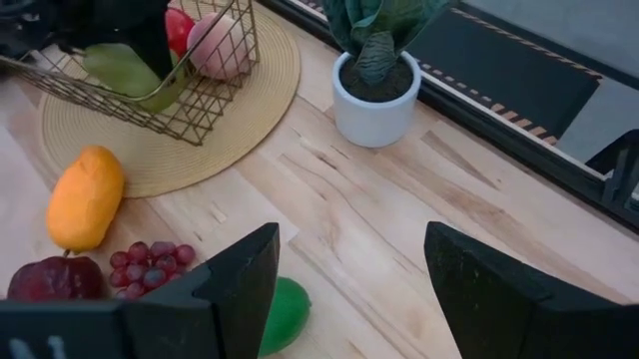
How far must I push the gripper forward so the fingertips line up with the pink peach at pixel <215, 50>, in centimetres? 28.6 centimetres.
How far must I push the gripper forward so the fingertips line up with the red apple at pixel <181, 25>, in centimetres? 37.0 centimetres.
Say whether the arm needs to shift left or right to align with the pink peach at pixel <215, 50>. Left.
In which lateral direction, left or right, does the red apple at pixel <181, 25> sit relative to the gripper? Left.
